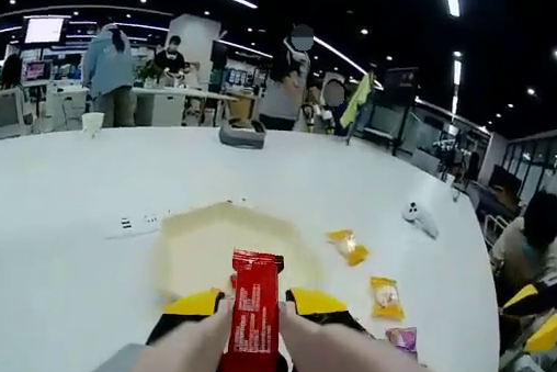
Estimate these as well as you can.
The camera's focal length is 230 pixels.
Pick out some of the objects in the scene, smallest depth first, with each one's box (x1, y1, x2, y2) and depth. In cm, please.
- purple candy packet: [386, 327, 418, 359], 17.8 cm
- yellow candy packet: [371, 277, 405, 320], 23.3 cm
- beige octagonal tray: [155, 202, 321, 298], 29.0 cm
- yellow candy packet: [327, 229, 370, 267], 33.5 cm
- white paper cup: [82, 112, 104, 138], 55.0 cm
- computer monitor: [374, 68, 418, 106], 157.8 cm

